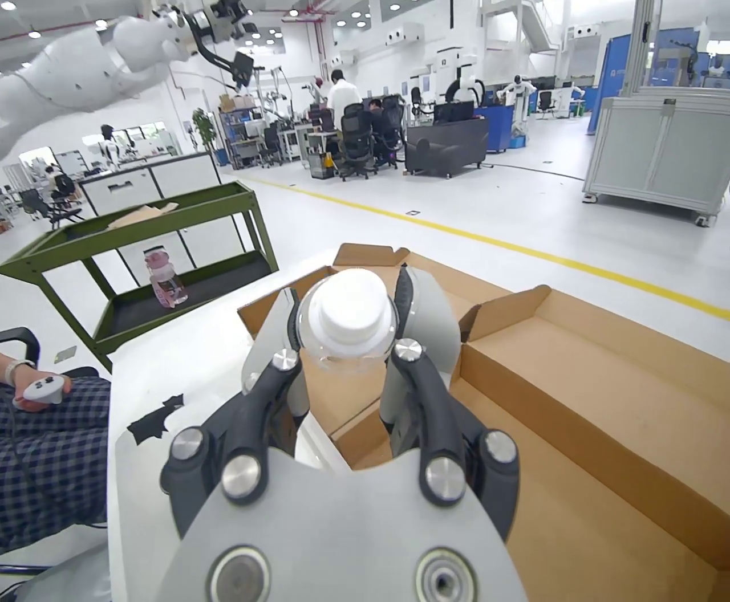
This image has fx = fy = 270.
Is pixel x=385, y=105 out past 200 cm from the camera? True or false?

true

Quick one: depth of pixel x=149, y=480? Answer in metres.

0.302 m

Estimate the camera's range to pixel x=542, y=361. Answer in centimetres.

33.6 cm

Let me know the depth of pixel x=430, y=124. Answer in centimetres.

323.1 cm

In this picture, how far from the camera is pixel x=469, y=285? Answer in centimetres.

57.3 cm

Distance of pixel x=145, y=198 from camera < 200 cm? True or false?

true

